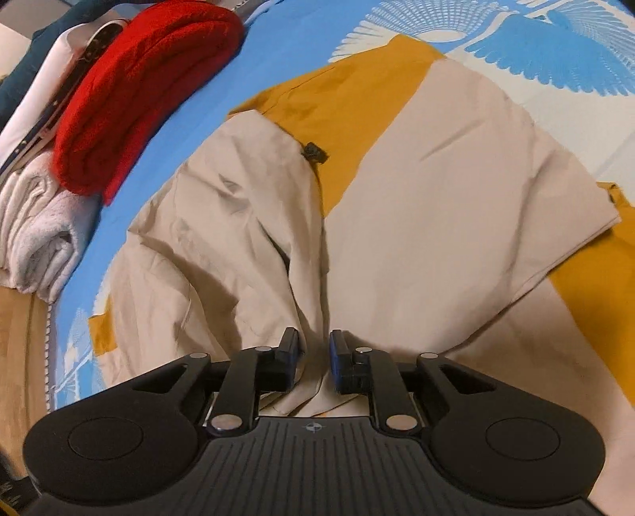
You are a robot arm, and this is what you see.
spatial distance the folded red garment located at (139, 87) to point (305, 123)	481mm.
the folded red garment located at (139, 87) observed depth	467mm.
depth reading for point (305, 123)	270mm.
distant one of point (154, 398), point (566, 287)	Point (566, 287).
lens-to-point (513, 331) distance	135mm.
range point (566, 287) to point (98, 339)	526mm.
